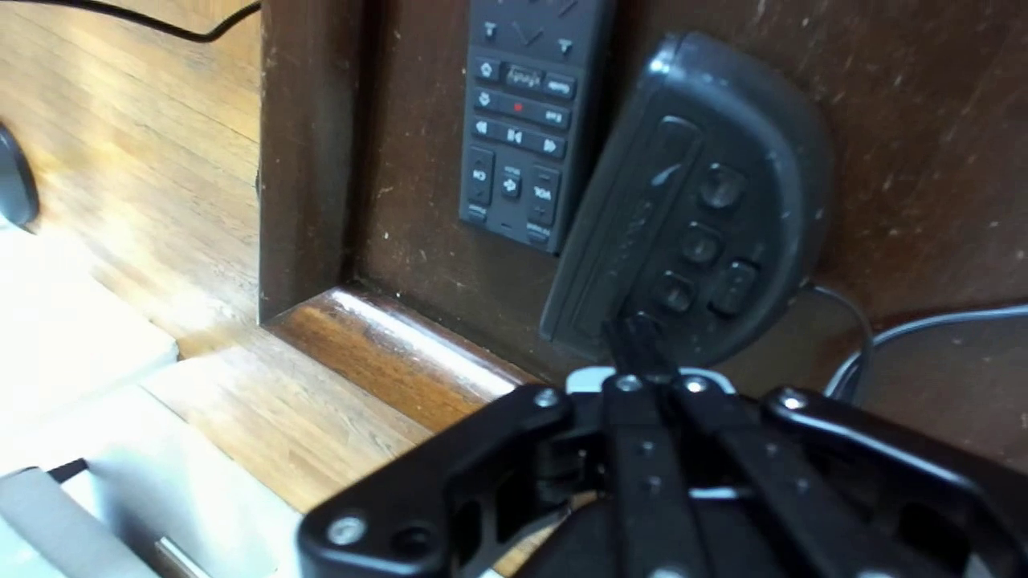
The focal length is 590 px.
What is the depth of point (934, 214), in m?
0.160
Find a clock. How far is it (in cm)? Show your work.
Position in the image: (692, 212)
Edge pixels: (593, 173), (814, 264)
Apparent span = √((814 − 593)² + (264 − 173)²) = 239 px
Real span ≈ 6.3 cm
Depth = focal length × real span / apparent span = 590 × 6.3 / 239 = 15.6 cm
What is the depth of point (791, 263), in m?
0.147
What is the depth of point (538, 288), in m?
0.231
